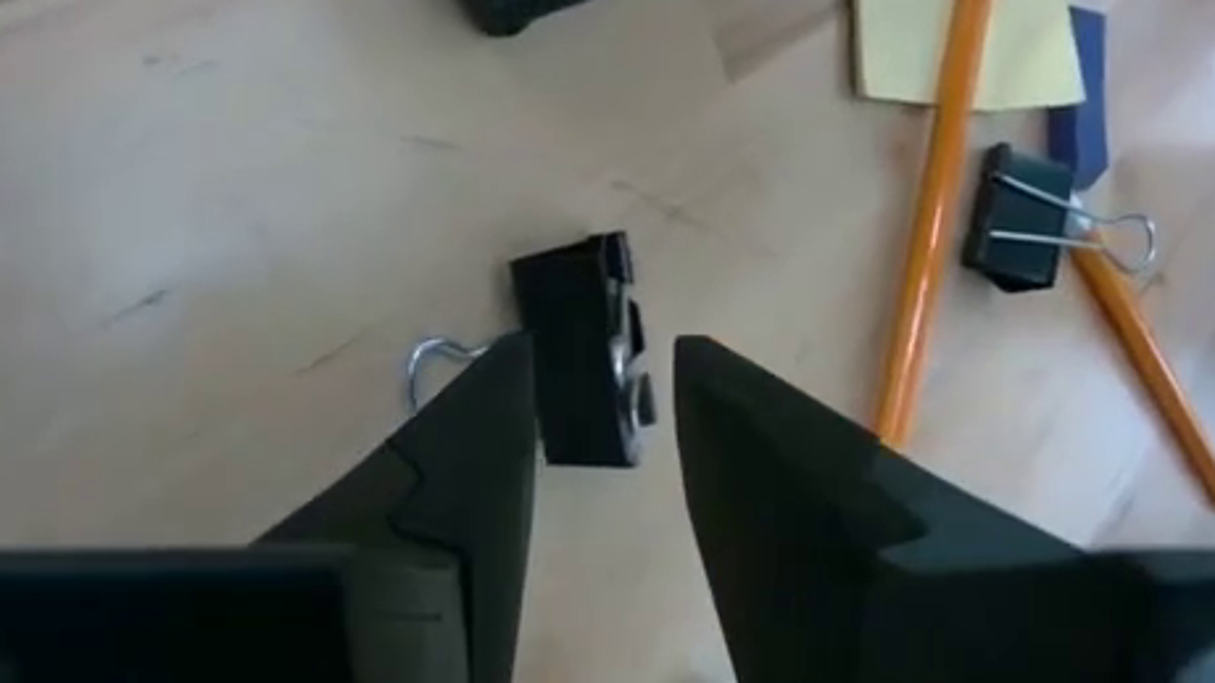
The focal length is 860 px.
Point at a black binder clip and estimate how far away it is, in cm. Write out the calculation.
Position in the image: (581, 346)
Edges: (567, 245), (607, 468)
Size in the image = √((607 - 567)² + (468 - 245)²) = 227 px
True size ≈ 3.4 cm
Depth = focal length · true size / size in the image = 860 · 3.4 / 227 = 12.9 cm
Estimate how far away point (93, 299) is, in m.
0.098
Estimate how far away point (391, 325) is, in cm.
11.9
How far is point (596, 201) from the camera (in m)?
0.141
